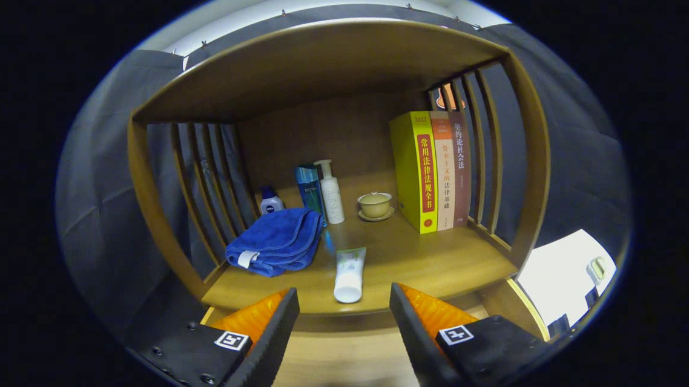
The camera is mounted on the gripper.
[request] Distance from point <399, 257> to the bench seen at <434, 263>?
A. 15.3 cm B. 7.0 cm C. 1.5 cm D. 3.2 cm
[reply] B. 7.0 cm
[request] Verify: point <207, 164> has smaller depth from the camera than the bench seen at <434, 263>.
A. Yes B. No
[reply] B. No
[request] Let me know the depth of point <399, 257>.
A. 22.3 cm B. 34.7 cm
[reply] B. 34.7 cm
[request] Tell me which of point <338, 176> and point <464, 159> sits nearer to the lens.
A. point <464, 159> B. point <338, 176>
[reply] A. point <464, 159>
